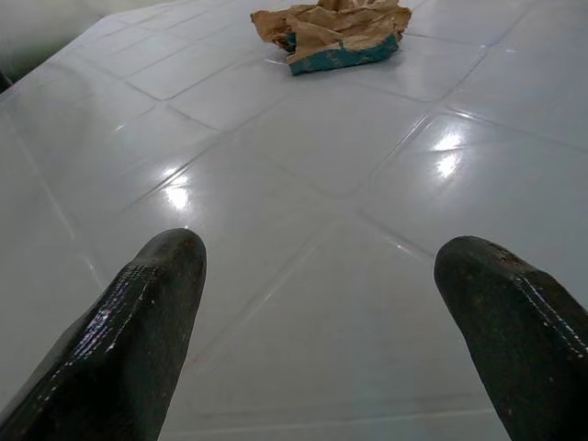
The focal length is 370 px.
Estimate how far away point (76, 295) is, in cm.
17.2
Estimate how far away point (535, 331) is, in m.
0.066
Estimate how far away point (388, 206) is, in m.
0.179
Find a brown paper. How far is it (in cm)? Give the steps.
Position in the image: (333, 33)
Edges: (273, 43), (409, 21)
Size in the image = sqrt((409 - 273)**2 + (43 - 21)**2) = 138 px
Physical size ~ 12.7 cm
Depth = focal length * physical size / size in the image = 370 * 12.7 / 138 = 34.1 cm
